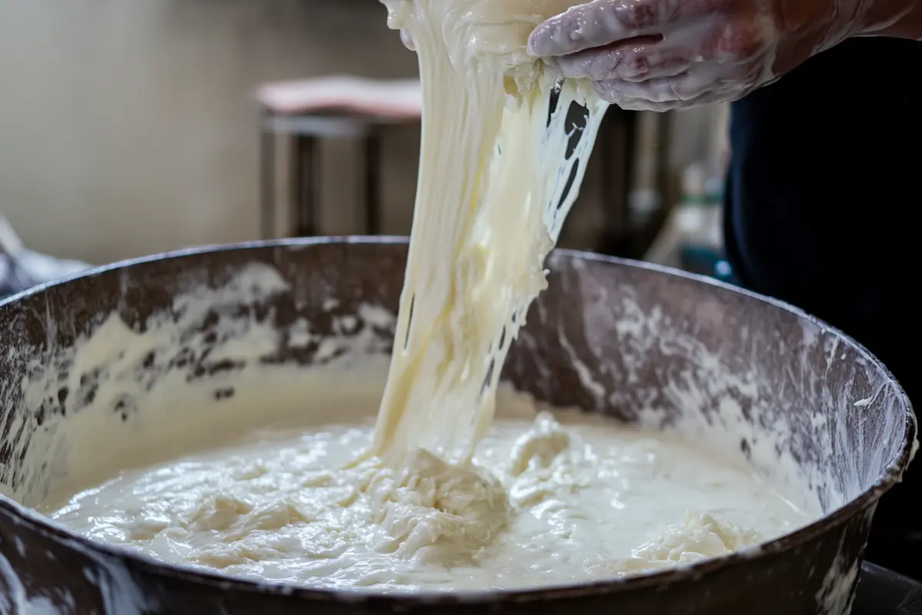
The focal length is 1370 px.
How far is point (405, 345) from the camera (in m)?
1.466
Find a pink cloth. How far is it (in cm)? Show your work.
Pixel: (345, 96)
Edge pixels: (257, 94), (420, 98)
Size in the image = √((420 − 257)² + (98 − 94)²) = 163 px
Real size ≈ 30.0 cm
Depth = focal length × real size / size in the image = 1370 × 30.0 / 163 = 252.1 cm
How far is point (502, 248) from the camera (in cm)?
142.0
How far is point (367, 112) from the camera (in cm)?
245.3
